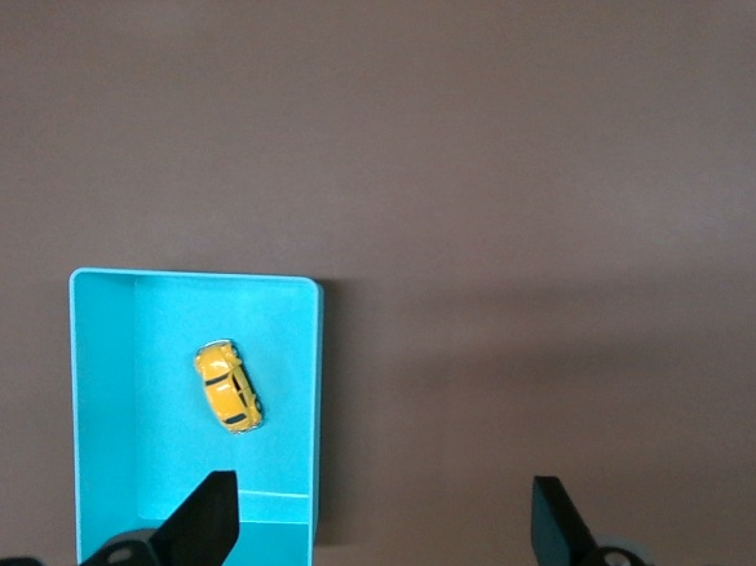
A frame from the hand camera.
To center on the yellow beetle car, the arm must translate left.
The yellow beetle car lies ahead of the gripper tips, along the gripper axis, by 39.5 cm.
